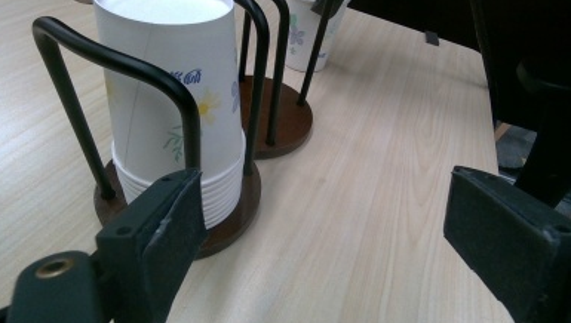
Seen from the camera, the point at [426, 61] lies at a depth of 44.7 cm.
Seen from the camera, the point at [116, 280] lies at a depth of 6.4 cm.
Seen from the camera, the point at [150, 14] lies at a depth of 12.2 cm.
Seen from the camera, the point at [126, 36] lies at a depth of 11.5 cm.
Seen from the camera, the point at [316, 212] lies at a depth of 23.4 cm.
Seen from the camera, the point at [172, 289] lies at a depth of 7.6 cm.
